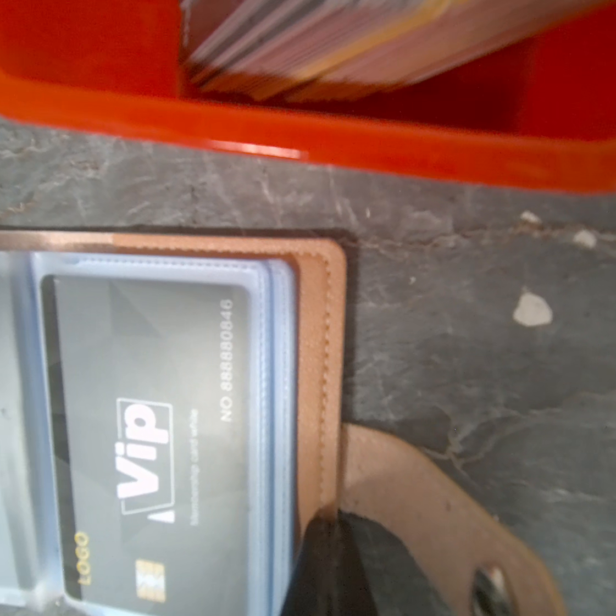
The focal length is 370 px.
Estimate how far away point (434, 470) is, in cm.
8.5
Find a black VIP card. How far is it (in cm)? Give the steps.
Position in the image: (148, 344)
Opposite edges: (144, 613), (146, 280)
Size in pixels = sqrt((146 - 144)**2 + (613 - 280)**2) = 333 px
True size ~ 8.6 cm
Distance = focal length * true size / size in pixels = 370 * 8.6 / 333 = 9.6 cm
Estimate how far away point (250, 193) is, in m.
0.088
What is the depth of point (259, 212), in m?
0.088
